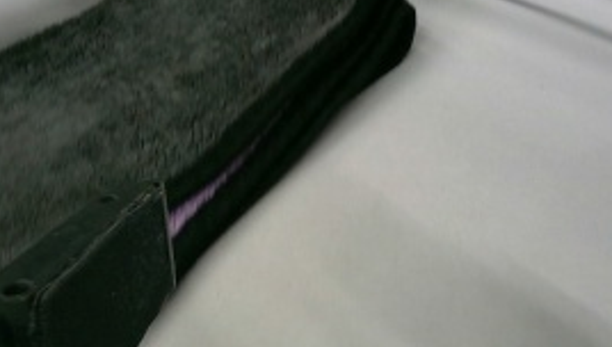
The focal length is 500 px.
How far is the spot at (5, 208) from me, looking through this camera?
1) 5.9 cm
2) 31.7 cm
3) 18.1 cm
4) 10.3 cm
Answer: 3) 18.1 cm
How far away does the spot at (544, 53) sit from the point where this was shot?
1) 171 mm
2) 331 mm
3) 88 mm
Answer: 1) 171 mm
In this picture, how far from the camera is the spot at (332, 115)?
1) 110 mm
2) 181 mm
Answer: 2) 181 mm
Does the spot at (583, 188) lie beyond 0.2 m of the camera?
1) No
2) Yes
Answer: 1) No
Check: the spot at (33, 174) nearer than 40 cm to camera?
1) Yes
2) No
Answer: 1) Yes
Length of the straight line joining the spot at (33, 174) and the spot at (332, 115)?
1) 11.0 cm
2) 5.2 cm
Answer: 1) 11.0 cm
